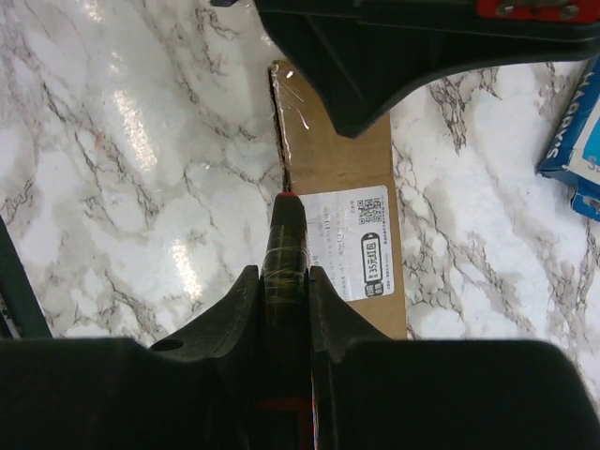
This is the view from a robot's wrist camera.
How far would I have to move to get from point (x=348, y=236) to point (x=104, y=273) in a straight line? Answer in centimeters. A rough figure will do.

21 cm

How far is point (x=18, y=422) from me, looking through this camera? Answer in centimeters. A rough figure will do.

3 cm

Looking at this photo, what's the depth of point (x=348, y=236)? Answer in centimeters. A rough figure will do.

24 cm

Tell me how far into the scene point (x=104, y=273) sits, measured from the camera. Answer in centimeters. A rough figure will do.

31 cm

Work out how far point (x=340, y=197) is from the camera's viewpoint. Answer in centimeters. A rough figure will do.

24 cm

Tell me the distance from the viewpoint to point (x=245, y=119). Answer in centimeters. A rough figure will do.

29 cm

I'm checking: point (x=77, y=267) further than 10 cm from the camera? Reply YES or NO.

YES

